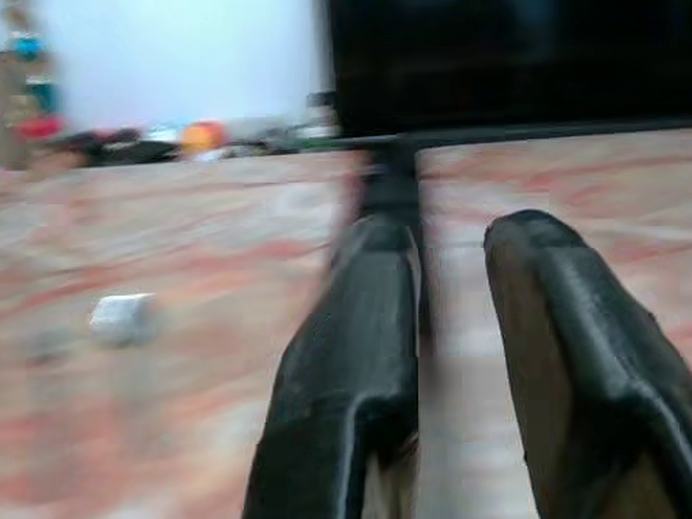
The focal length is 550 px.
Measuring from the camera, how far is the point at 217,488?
298 mm

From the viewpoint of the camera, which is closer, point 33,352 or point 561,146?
point 33,352

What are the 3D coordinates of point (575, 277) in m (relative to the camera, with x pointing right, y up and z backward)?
(0.030, -0.002, -0.069)

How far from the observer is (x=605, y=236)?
1.646 ft

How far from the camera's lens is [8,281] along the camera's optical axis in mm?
559

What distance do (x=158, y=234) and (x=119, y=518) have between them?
0.397 metres

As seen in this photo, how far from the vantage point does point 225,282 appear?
0.512 m

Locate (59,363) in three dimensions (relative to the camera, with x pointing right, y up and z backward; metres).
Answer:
(-0.215, -0.078, -0.418)

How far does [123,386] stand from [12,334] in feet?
0.480

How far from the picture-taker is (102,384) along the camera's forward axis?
0.390 meters

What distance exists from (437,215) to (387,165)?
0.818ft

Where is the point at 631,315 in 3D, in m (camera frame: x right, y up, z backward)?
(0.036, -0.007, -0.066)

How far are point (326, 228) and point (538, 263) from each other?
0.536 meters

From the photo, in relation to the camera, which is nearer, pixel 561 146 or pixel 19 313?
pixel 19 313

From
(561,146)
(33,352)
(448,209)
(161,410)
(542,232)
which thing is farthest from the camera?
(561,146)

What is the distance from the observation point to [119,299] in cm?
45.1

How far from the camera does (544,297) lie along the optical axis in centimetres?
6.9

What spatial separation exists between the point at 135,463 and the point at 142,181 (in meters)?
0.629

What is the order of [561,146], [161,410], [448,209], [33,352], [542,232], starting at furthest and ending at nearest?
[561,146] → [448,209] → [33,352] → [161,410] → [542,232]

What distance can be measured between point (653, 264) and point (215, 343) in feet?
1.208

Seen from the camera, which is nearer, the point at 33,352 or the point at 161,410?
the point at 161,410

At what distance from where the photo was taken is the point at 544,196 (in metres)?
0.636

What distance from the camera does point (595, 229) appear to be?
20.42 inches
